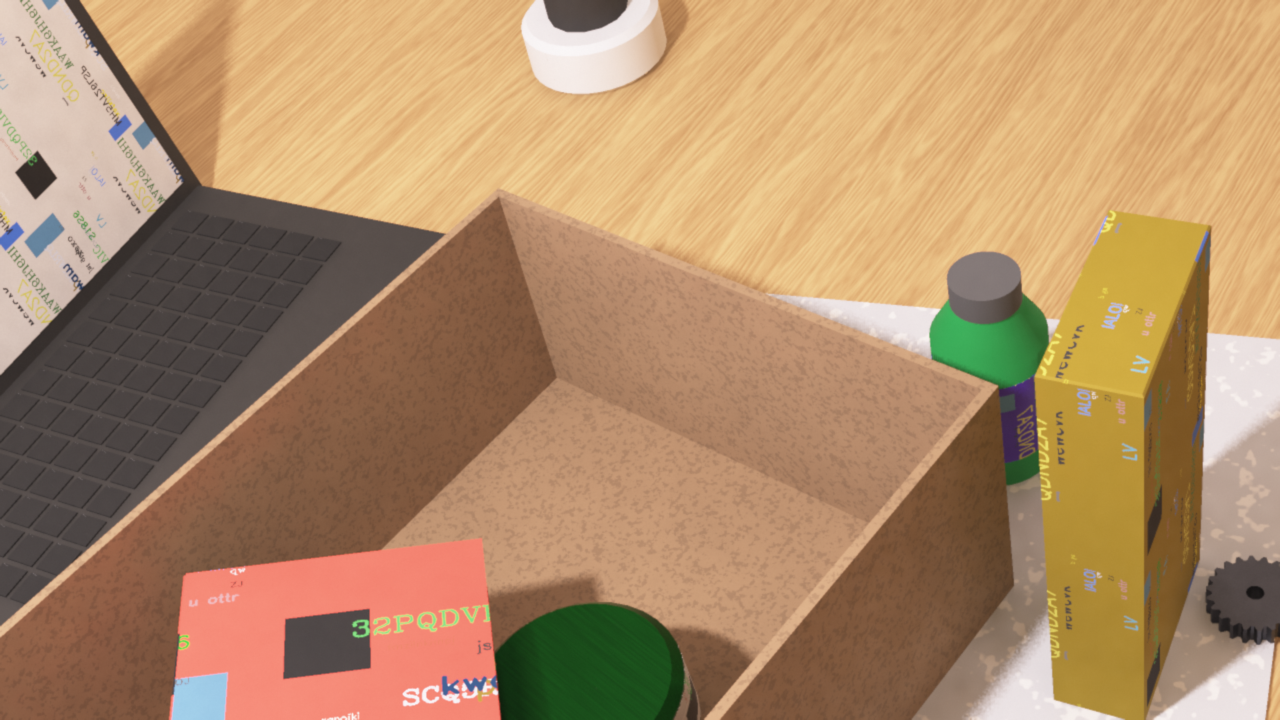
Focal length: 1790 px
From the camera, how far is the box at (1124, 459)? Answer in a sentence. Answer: Seen from the camera, the box at (1124, 459) lies at a depth of 23.1 in.
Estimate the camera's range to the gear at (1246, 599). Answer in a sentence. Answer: From the viewpoint of this photo, the gear at (1246, 599) is 27.9 in away.
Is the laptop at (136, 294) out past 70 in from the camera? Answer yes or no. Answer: No
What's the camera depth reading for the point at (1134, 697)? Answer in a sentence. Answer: By my estimate, the point at (1134, 697) is 26.7 in from the camera.
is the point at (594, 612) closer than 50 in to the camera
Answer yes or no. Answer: Yes
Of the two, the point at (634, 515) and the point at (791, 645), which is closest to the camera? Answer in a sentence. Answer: For the point at (634, 515) versus the point at (791, 645), closer to the camera is the point at (791, 645).
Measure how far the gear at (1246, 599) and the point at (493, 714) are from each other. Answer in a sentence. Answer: The 3D distance between the gear at (1246, 599) and the point at (493, 714) comes to 11.9 in.
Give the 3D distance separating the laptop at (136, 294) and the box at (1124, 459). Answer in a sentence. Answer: The laptop at (136, 294) and the box at (1124, 459) sit about 23.5 in from each other.
